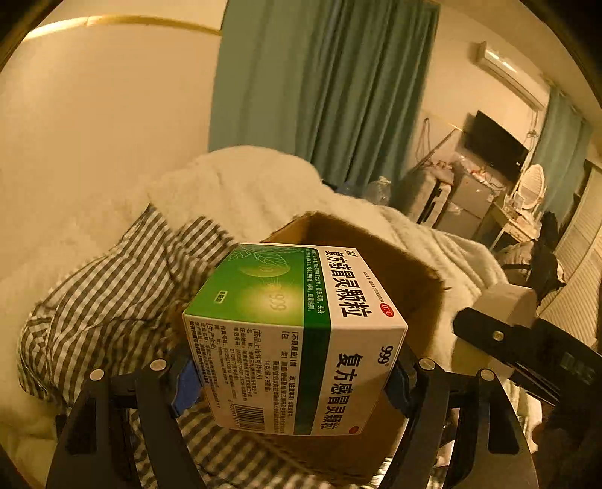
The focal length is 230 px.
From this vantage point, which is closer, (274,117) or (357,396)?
(357,396)

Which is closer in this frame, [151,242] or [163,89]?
[151,242]

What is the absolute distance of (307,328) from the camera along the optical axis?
7.6cm

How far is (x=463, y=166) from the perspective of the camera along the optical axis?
1.52 meters

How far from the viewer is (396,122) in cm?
167.6

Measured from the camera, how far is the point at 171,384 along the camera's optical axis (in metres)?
0.07

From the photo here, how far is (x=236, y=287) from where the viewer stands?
98mm

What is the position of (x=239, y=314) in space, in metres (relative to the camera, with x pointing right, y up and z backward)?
(-0.019, -0.021, -0.081)

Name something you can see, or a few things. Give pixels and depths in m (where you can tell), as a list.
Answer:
- open cardboard box (421, 278): 0.274 m
- wall (94, 131)

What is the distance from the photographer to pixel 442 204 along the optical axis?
5.211 ft

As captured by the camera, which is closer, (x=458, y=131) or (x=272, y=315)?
(x=272, y=315)

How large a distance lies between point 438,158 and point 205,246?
2.22 metres

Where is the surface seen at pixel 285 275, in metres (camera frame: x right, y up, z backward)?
(-0.003, -0.009, -0.111)

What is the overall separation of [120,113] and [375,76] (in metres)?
2.12

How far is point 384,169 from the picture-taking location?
1.95 m

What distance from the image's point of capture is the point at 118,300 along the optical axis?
0.27m

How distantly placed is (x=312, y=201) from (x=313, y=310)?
1.746ft
